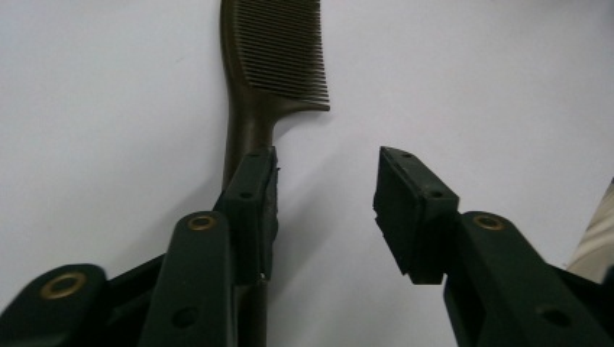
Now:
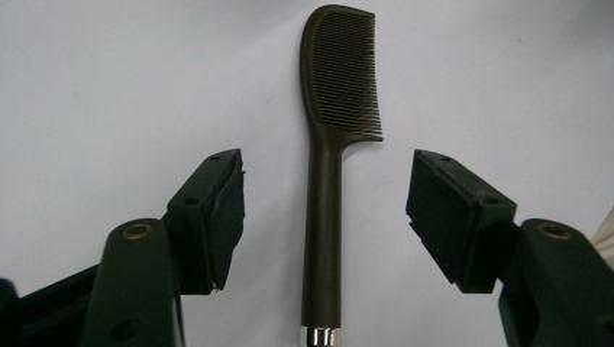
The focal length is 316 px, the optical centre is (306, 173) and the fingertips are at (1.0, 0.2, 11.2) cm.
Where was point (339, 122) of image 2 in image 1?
[271, 85]
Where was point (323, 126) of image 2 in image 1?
[248, 89]
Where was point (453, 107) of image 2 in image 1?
[419, 73]
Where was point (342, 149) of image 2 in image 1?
[275, 120]
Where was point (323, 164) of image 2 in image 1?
[246, 137]
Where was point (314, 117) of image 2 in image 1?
[237, 78]
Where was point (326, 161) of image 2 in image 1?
[250, 134]
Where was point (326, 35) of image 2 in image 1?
out of view
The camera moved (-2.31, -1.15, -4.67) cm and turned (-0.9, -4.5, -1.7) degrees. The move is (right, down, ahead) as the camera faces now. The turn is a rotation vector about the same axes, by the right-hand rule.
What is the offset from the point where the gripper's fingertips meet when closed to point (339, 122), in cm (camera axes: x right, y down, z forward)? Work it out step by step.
In image 1: (271, 85)
Lens distortion: small
Corrected for the turn = (271, 85) rotated by (0.9, 4.5, 1.7) degrees = (299, 79)
Disparity in y = 79 - 122 = -43 px
Pixels from centre = 79 - 173 = -94 px
Depth = (focal length * move down - pixels from centre * move ahead) / disparity = (316 * (-1.15) - (-94) * (-4.67)) / (-43) = (-363.4 - 438.98) / (-43) = -802.38 / (-43) = 18.7 cm
Right of the camera = (x - centre x) * depth / focal length = (339 - 306) * 18.7 / 316 = 2.0 cm
Down from the camera = (y - centre y) * depth / focal length = (122 - 173) * 18.7 / 316 = -3.0 cm
From the fingertips = (right, down, depth) - fingertips = (2.0, -3.0, 18.7) - (1.0, 0.2, 11.2) = (1.0, -3.2, 7.5) cm
Between the fingers? no
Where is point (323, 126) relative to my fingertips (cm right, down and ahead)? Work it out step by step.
In image 1: (248, 89)
Lens distortion: small
Corrected for the turn = (248, 89) rotated by (0.9, 4.5, 1.7) degrees = (276, 83)
Disparity in x = 276 - 323 = -47 px
Pixels from centre = 276 - 306 = -30 px
Depth = (focal length * move right - pixels from centre * move ahead) / disparity = (316 * (-2.31) - (-30) * (-4.67)) / (-47) = (-729.96 - 140.1) / (-47) = -870.06 / (-47) = 18.5 cm
Right of the camera = (x - centre x) * depth / focal length = (323 - 306) * 18.5 / 316 = 1.0 cm
Down from the camera = (y - centre y) * depth / focal length = (126 - 173) * 18.5 / 316 = -2.8 cm
From the fingertips = (right, down, depth) - fingertips = (1.0, -2.8, 18.5) - (1.0, 0.2, 11.2) = (0.0, -3.0, 7.3) cm
Between the fingers? no
